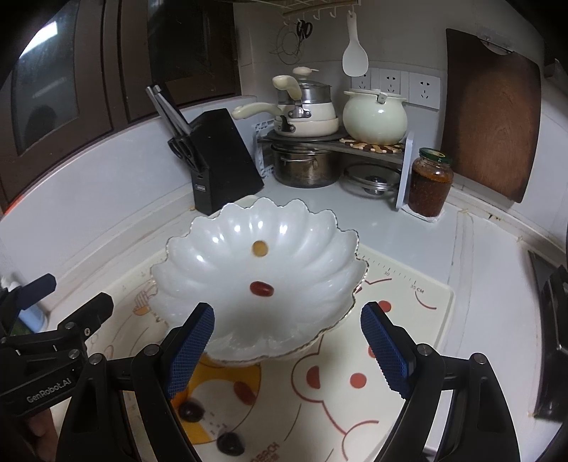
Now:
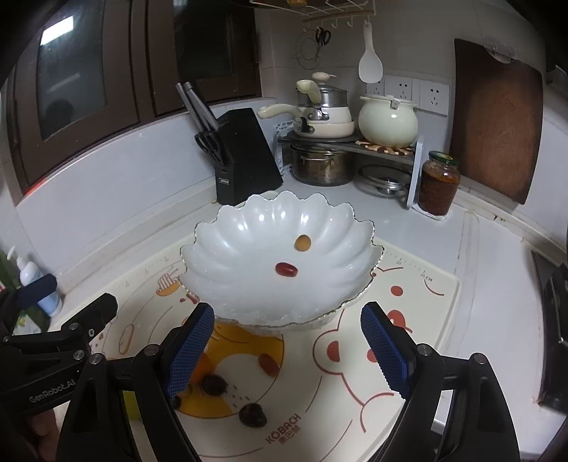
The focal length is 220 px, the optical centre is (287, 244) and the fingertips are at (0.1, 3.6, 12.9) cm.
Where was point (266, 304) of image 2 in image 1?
[241, 326]
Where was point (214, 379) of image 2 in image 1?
[191, 405]
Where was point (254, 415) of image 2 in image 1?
[231, 443]
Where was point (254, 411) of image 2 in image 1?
[231, 439]
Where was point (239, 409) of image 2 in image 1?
[216, 436]
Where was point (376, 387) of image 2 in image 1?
[359, 415]
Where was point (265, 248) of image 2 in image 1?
[241, 262]
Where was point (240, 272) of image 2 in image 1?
[214, 290]
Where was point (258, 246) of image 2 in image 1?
[234, 260]
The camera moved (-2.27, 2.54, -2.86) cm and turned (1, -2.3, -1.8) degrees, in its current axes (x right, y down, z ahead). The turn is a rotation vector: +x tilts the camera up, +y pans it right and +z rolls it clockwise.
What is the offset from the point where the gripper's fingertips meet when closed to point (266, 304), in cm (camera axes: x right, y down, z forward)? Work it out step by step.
Match in image 1: (241, 326)
Lens distortion: too large to triangulate
Depth by eye ≈ 29.2 cm
Right of the camera = (x - centre x) × depth / focal length = (266 - 287) × 29.2 / 220 = -2.8 cm
Down from the camera = (y - centre y) × depth / focal length = (304 - 244) × 29.2 / 220 = 8.0 cm
From the fingertips = (right, down, depth) - fingertips = (-2.8, 8.0, 29.2) - (0.1, 3.6, 12.9) = (-2.9, 4.4, 16.3) cm
Between the fingers? no
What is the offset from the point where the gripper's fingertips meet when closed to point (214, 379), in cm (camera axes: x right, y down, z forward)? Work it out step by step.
Match in image 1: (191, 405)
Lens distortion: too large to triangulate
Depth by eye ≈ 19.6 cm
Right of the camera ≈ -7.9 cm
Down from the camera ≈ 14.5 cm
From the fingertips = (right, down, depth) - fingertips = (-7.9, 14.5, 19.6) - (0.1, 3.6, 12.9) = (-8.0, 10.9, 6.7) cm
Between the fingers? no
